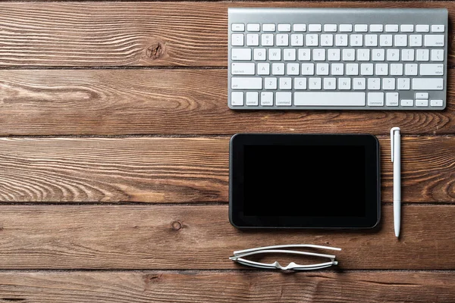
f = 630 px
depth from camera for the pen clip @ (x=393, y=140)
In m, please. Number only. 0.805
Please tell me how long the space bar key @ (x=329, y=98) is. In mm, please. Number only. 91
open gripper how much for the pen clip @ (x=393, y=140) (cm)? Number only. 0.5
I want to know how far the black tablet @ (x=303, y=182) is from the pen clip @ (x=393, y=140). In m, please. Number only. 0.127
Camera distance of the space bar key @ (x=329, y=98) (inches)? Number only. 31.7
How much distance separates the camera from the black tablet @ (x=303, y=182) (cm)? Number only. 79.9
